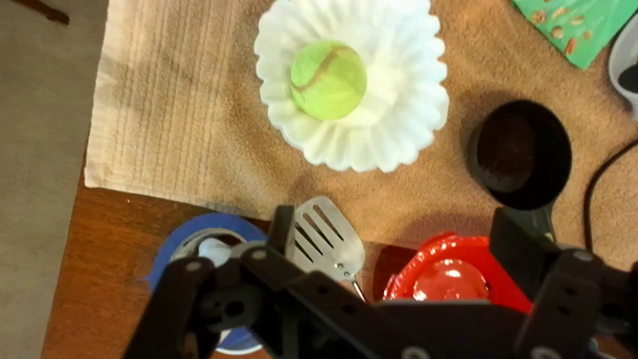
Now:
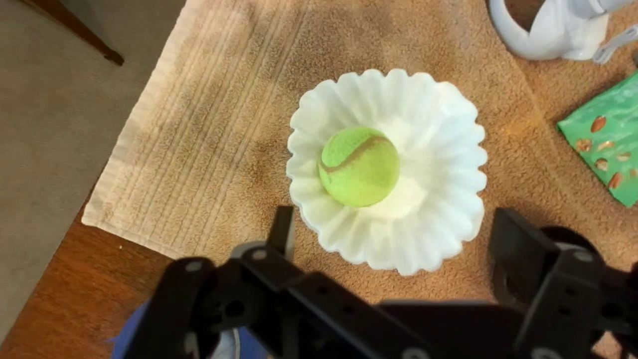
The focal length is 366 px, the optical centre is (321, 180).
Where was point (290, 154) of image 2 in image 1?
[261, 82]
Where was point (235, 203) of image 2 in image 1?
[221, 139]
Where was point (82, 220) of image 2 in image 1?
[86, 184]
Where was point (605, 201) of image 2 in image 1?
[563, 68]
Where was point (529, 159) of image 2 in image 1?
[487, 41]
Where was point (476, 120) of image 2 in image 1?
[431, 11]
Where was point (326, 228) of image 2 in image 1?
[310, 145]
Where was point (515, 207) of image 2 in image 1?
[481, 91]
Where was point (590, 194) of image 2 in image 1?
[548, 64]
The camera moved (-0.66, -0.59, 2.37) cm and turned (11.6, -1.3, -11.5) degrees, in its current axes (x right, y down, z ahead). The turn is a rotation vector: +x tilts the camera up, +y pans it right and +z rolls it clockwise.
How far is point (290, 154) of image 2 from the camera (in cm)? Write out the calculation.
Match in image 1: (261, 82)
Lens distortion: small
With the camera's turn undone = (261, 82) rotated by (-11.6, 1.3, 11.5) degrees = (284, 149)
Disparity in x = 284 - 290 = -6 px, too small to triangulate
Estimated depth ~ 32.1 cm
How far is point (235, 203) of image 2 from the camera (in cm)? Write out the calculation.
Match in image 1: (221, 139)
Lens distortion: small
With the camera's turn undone = (221, 139) rotated by (-11.6, 1.3, 11.5) degrees = (233, 195)
Disparity in y = 195 - 203 = -8 px, too small to triangulate
Estimated depth ~ 31.7 cm
